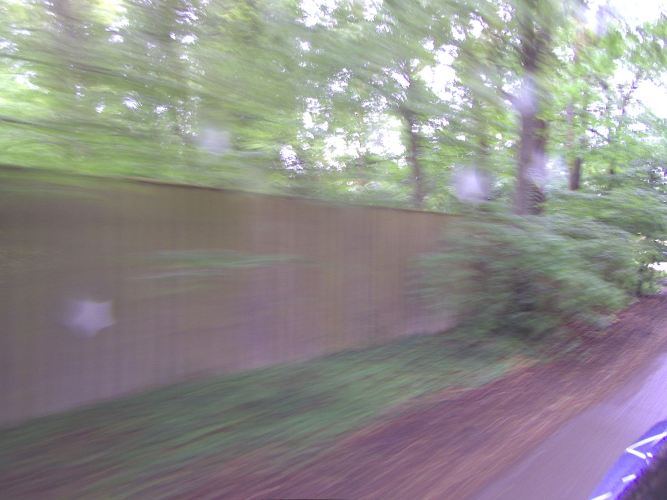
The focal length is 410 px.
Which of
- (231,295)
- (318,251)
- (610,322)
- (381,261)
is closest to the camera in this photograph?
(231,295)

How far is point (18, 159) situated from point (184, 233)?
1.63 m

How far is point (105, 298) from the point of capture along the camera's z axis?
3.55 meters

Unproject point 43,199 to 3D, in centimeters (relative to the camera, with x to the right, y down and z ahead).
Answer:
(-231, -39, 317)

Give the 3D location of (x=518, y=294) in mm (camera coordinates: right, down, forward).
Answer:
(3275, 759, 7599)

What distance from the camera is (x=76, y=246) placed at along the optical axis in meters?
3.35

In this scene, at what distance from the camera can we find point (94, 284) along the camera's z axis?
347cm

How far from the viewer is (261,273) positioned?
4665 mm

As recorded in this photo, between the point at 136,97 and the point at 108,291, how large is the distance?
2.17m

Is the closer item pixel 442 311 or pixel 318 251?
pixel 318 251

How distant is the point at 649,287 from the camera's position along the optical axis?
13932mm

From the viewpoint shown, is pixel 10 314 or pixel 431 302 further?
pixel 431 302

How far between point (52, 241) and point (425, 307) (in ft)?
17.3

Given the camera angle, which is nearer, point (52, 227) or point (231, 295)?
point (52, 227)

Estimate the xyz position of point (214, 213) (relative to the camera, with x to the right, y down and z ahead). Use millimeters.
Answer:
(-1243, -369, 4254)

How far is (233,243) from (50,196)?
5.95 ft

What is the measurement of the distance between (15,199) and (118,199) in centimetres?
76

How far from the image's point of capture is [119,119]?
2195mm

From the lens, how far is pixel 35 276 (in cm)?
315

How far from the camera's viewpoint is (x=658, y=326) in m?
8.25

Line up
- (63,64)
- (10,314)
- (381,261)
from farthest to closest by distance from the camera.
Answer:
(381,261) → (10,314) → (63,64)

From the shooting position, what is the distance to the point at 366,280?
232 inches

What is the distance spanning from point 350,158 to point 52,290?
938 centimetres
